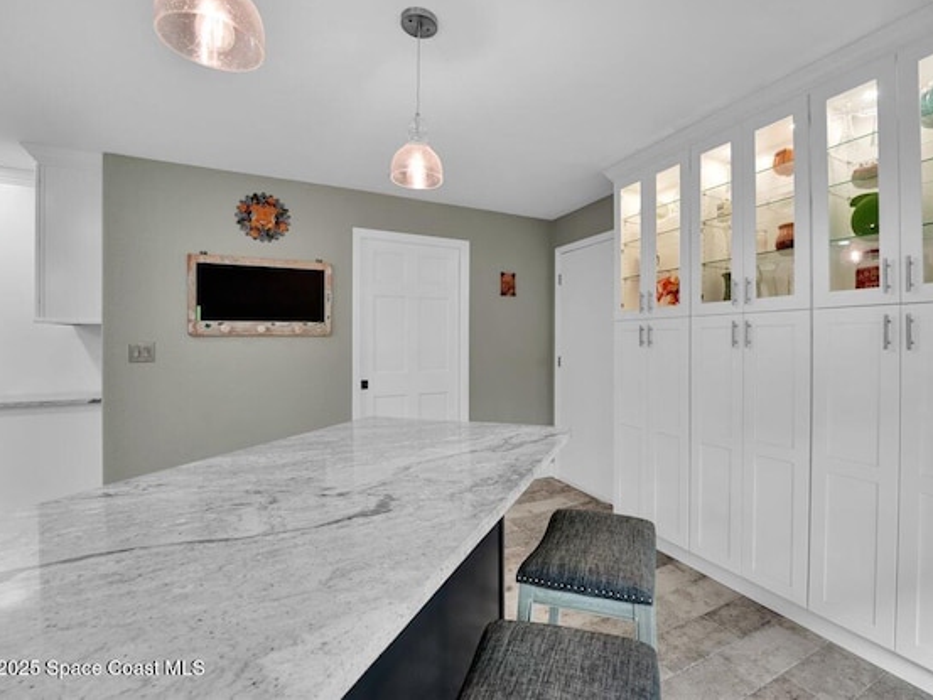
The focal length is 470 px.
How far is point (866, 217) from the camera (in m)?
1.867
